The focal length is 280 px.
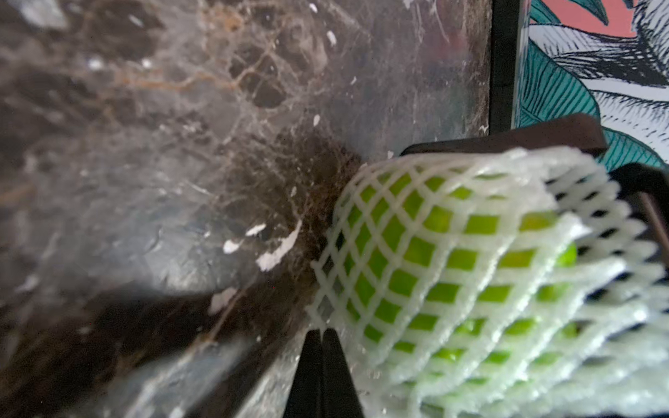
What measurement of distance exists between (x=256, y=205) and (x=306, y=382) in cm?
4.5

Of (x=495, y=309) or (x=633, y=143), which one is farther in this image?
(x=633, y=143)

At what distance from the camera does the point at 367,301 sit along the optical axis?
0.293ft

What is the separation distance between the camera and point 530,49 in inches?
19.91

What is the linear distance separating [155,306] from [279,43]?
0.07 meters

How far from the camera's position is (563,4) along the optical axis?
1.514 ft

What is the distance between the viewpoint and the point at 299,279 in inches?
4.07

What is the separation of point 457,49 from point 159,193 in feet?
0.84

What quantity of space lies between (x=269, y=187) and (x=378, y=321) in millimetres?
50

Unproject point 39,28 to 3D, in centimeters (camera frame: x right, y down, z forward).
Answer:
(-4.7, -2.7, 4.0)

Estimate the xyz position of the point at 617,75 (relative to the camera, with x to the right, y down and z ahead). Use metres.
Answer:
(0.454, -0.202, 0.459)

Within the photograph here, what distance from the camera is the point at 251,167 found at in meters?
0.08

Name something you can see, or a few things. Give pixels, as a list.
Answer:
- white foam net [469,183]

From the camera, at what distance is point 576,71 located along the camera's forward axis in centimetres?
48.4

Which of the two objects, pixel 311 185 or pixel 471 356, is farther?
pixel 311 185

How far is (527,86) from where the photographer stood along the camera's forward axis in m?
0.53

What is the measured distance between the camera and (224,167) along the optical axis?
7.1cm
